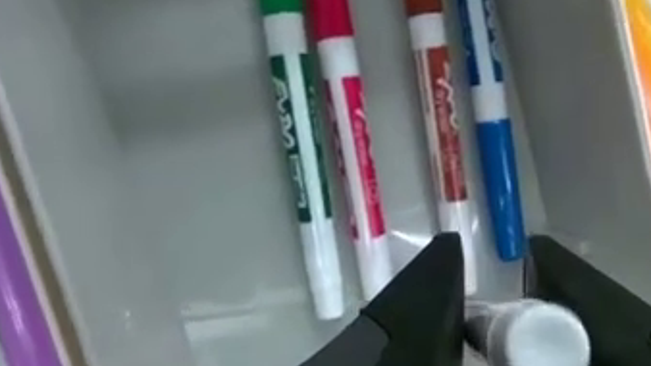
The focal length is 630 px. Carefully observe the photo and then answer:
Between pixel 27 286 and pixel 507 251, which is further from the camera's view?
pixel 507 251

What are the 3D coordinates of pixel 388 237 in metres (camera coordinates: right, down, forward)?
(0.020, 0.017, 0.197)

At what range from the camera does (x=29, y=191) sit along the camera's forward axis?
0.108 meters

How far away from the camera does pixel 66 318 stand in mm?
112

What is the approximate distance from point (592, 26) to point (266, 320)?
0.127 m

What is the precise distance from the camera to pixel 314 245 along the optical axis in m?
0.190

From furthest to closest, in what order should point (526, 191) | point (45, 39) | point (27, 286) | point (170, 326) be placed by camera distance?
point (526, 191) → point (170, 326) → point (27, 286) → point (45, 39)

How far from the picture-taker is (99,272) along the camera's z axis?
13.2 centimetres

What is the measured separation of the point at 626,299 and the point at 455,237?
3.3 centimetres

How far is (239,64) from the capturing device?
18.5 centimetres

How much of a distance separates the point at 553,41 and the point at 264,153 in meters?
0.092

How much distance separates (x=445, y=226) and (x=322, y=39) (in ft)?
0.230

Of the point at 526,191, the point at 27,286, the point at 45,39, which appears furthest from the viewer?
the point at 526,191

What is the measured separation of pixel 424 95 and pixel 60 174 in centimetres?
10.8

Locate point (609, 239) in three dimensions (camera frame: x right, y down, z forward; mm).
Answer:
(84, 17, 174)

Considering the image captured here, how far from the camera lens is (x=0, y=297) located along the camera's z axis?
16.3cm

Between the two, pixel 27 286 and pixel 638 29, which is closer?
pixel 27 286

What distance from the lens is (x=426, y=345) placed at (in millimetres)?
66

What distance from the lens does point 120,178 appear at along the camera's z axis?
0.177 meters

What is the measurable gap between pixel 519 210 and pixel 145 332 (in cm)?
11.4

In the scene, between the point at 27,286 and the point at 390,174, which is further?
the point at 390,174

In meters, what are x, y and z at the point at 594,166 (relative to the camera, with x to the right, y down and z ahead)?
(0.079, -0.005, 0.173)

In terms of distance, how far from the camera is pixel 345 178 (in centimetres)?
18.8
